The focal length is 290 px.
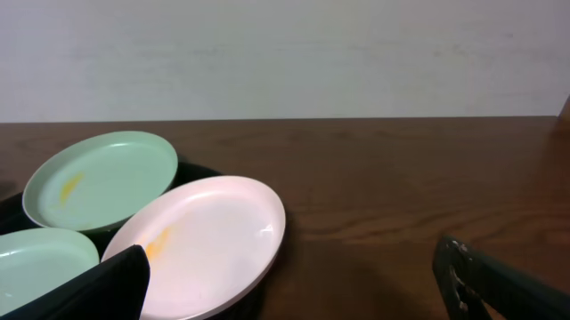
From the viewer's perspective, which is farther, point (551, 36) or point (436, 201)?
point (551, 36)

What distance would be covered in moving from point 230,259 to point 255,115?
380 millimetres

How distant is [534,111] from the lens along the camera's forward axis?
58.9cm

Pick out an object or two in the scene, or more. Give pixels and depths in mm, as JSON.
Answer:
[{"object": "white plate", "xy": [209, 240], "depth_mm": 305}]

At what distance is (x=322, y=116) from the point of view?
1.995ft

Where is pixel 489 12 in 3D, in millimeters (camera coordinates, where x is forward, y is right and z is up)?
(498, 361, 255)

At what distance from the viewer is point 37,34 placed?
0.538m

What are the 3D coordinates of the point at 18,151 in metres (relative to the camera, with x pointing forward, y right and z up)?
(0.520, -0.480, 0.013)

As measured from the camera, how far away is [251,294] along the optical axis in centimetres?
26.5

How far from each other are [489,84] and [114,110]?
0.769 m

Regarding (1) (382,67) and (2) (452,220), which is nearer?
(2) (452,220)

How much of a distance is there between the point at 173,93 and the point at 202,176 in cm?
26.1

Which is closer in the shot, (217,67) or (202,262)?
(202,262)

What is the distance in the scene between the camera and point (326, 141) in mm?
520

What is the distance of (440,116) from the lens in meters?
0.600

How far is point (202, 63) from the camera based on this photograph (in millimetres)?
557

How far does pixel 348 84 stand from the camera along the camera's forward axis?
1.874 feet

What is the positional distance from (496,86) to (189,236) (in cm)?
62.4
